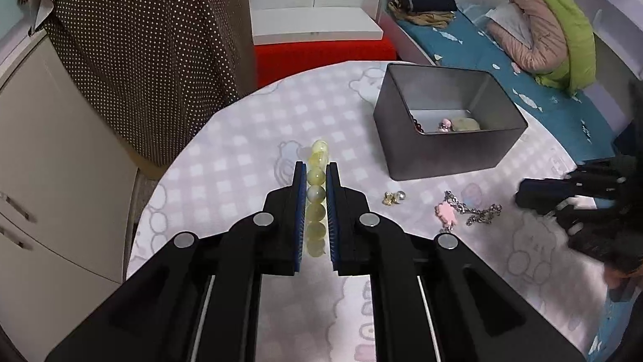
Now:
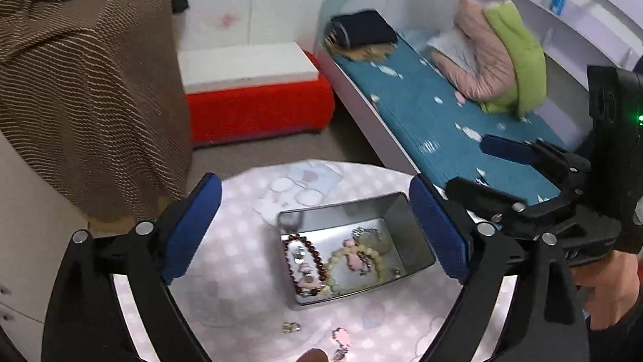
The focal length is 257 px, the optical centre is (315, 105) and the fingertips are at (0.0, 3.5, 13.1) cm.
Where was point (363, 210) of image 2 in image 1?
[452, 97]
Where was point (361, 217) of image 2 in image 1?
[450, 105]
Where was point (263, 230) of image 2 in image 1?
[361, 105]
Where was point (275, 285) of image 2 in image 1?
[374, 153]
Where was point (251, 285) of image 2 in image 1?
[351, 151]
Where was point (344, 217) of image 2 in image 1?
[437, 101]
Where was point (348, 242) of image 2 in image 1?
[442, 122]
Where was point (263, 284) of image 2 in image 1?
[363, 151]
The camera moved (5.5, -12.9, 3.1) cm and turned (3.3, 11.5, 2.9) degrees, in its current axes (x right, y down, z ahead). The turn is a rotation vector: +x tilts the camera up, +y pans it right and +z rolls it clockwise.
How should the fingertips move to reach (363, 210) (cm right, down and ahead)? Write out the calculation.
Match in image 1: (452, 97)
Lens distortion: too large to triangulate
Estimated depth ≈ 26.6 cm
Right of the camera ≈ 5.4 cm
Down from the camera ≈ 11.7 cm
From the fingertips = (right, down, depth) − fingertips = (5.4, 11.7, 26.6) − (0.0, 3.5, 13.1) = (5.4, 8.2, 13.5) cm
Is that point where the fingertips would close? no
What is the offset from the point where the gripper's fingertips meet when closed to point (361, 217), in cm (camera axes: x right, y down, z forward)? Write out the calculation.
Match in image 1: (450, 105)
Lens distortion: too large to triangulate
Estimated depth ≈ 28.2 cm
Right of the camera ≈ 5.4 cm
Down from the camera ≈ 13.4 cm
From the fingertips = (right, down, depth) − fingertips = (5.4, 13.4, 28.2) − (0.0, 3.5, 13.1) = (5.4, 9.9, 15.1) cm
Is that point where the fingertips would close? no
